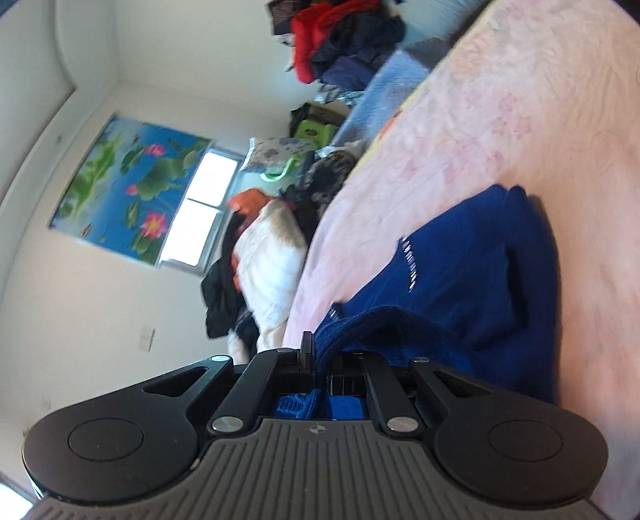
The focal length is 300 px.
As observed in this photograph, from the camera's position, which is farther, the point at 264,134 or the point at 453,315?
the point at 264,134

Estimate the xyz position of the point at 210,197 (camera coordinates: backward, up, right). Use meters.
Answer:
(-2.318, 0.586, -0.886)

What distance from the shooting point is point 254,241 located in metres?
0.867

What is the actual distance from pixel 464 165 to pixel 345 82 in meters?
1.303

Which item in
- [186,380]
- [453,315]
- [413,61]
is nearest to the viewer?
[186,380]

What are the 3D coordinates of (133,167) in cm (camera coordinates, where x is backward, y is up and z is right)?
(-209.4, 86.6, -156.8)

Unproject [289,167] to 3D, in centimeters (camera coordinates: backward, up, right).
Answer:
(-201.6, 70.8, -20.0)

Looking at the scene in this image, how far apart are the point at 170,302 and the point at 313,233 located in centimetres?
168.0

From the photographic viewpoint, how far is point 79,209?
1.848m

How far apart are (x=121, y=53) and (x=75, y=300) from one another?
2365mm

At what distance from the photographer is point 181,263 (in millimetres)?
2103

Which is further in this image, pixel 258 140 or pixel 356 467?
pixel 258 140

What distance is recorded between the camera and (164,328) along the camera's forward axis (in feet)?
6.391

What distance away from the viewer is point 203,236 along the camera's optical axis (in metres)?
2.239

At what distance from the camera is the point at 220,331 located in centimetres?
123.3

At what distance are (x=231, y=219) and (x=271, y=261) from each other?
366mm

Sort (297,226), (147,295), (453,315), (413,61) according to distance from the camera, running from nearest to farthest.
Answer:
(453,315) < (413,61) < (297,226) < (147,295)

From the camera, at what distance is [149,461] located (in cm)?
4.0

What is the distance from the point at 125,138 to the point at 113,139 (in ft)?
0.382

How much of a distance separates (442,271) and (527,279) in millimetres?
86

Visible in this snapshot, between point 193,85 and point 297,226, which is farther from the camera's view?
point 193,85

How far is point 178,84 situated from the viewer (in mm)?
2308

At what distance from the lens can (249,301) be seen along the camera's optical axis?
87.2cm
